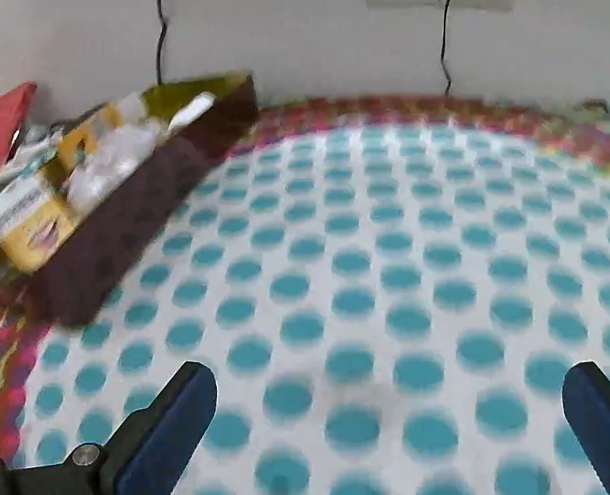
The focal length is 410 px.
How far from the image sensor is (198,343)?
222mm

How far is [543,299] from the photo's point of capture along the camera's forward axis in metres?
0.200

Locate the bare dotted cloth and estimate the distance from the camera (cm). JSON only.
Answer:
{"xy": [425, 260], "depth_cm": 24.3}

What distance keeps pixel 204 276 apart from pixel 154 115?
328mm

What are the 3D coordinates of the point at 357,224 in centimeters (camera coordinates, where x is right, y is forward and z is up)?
(3.6, 28.2, 1.6)

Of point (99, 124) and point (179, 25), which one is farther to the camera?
point (179, 25)

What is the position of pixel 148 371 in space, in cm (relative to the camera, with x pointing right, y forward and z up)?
(-8.9, 21.1, -6.7)

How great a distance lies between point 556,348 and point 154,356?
21.6 centimetres

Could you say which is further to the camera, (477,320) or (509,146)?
(509,146)

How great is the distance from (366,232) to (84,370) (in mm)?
205

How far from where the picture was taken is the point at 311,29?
0.455m

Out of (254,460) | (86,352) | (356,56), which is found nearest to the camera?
(254,460)

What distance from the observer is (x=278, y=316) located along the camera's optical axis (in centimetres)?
22.9

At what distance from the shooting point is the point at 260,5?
450 millimetres

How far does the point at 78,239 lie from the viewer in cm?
23.5

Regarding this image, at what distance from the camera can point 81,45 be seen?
53.9 cm

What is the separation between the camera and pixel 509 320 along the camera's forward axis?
19.5cm

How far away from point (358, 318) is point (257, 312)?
0.058 meters

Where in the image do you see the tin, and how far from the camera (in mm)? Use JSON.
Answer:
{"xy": [124, 219], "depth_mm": 276}
